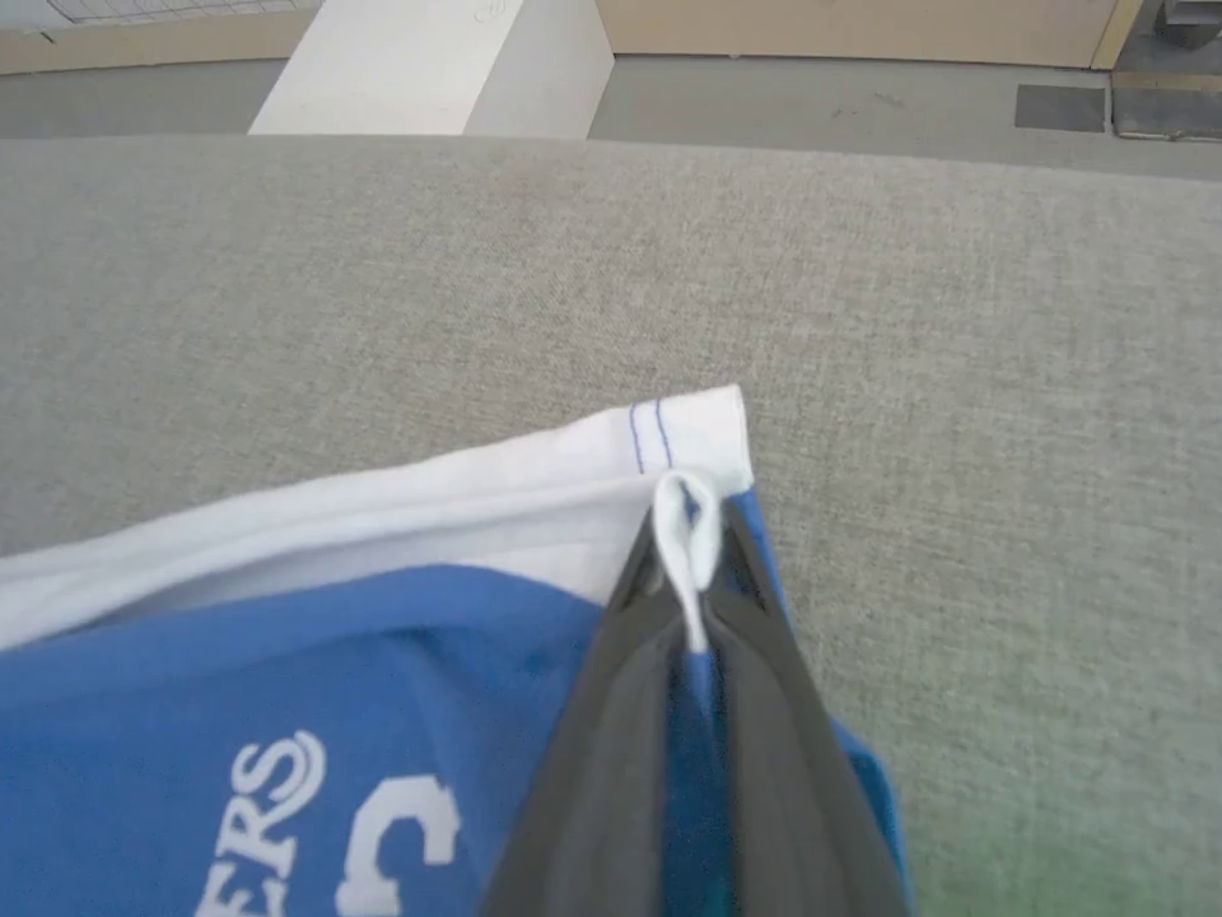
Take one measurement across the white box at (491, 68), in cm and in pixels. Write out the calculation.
Real size ≈ 30.2 cm
Endpoints: (285, 65), (611, 70)
Apparent size = √((611 - 285)² + (70 - 65)²) = 326 px
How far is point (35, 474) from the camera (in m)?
0.139
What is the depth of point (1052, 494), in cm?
9.7
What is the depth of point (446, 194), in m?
0.155
